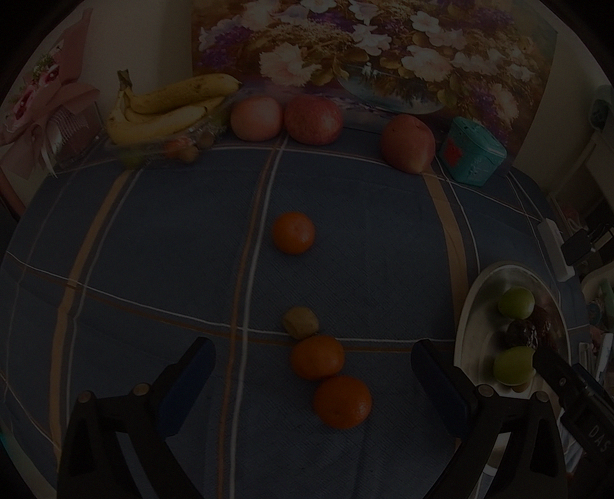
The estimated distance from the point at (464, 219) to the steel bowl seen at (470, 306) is 130 mm.
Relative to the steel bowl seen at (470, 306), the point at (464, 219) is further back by 75 mm.
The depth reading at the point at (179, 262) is 190 mm.
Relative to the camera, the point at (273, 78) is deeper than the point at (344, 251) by 42 mm.
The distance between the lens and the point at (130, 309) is 166 mm.
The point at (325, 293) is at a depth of 190 mm.
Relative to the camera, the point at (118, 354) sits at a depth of 146 mm.
